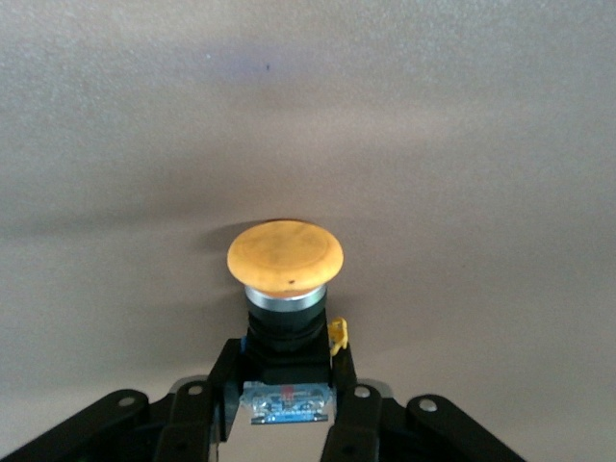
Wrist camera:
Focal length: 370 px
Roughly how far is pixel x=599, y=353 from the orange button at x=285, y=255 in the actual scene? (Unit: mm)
They're about 173 mm apart.
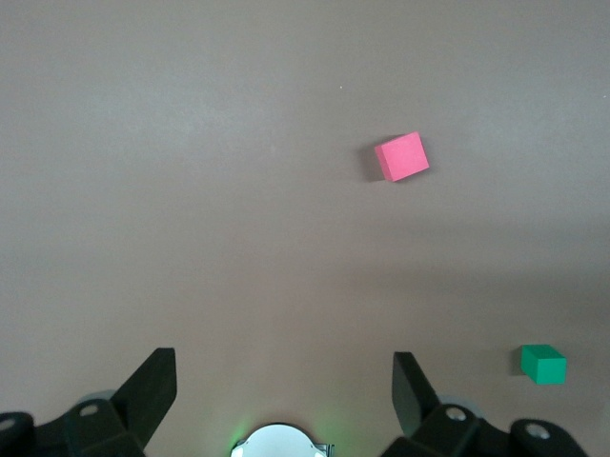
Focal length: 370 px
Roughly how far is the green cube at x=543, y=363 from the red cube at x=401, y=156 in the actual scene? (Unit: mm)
They're about 447 mm apart.
